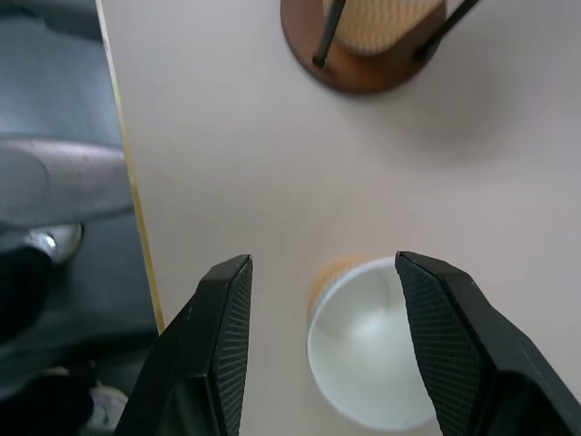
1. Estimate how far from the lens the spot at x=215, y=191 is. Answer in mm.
228
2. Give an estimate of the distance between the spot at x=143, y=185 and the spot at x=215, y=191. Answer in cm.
4.4
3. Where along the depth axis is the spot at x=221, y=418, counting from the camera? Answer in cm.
6.4
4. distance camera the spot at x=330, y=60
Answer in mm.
224
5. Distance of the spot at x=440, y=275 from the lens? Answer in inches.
3.2
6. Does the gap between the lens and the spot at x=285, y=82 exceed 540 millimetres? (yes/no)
No.
